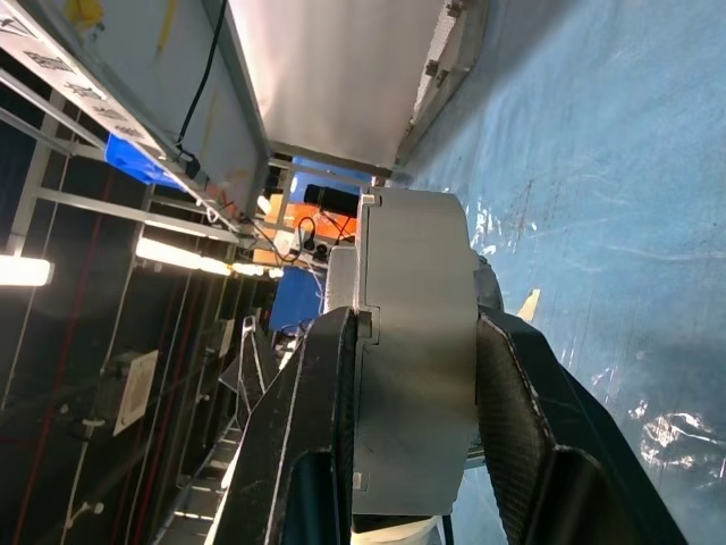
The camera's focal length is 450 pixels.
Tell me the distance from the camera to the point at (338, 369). 7.2 centimetres
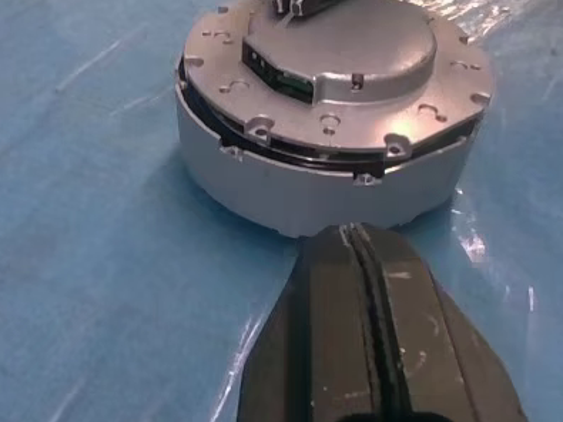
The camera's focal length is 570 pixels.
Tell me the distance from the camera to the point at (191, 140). 15.7 centimetres
